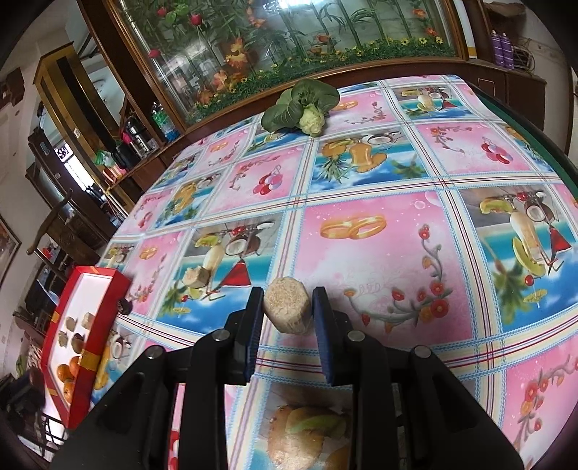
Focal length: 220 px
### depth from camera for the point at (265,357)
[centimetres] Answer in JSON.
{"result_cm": 12.9}

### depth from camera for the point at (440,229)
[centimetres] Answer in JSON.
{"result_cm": 13.6}

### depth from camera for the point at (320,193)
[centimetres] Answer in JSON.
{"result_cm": 21.6}

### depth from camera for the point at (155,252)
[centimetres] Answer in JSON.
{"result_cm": 27.9}

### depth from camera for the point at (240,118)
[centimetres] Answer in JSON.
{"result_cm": 113.7}

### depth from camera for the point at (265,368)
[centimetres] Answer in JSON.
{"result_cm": 12.3}

